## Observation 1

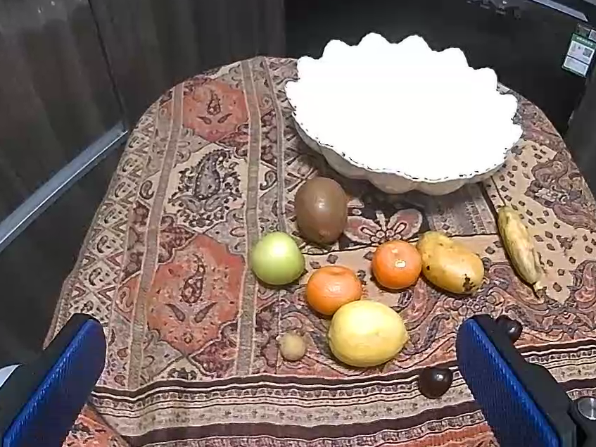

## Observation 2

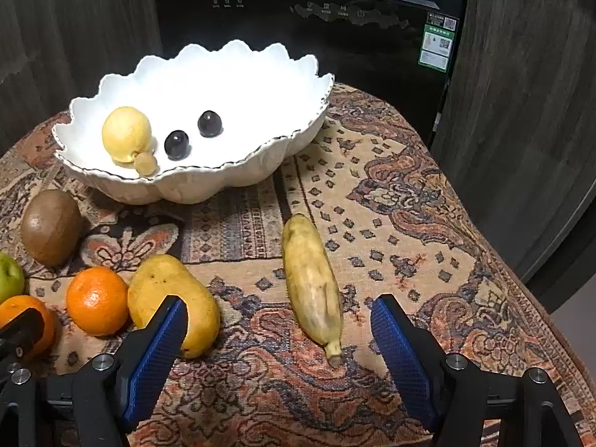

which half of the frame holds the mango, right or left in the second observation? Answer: Left
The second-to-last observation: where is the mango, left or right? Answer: Right
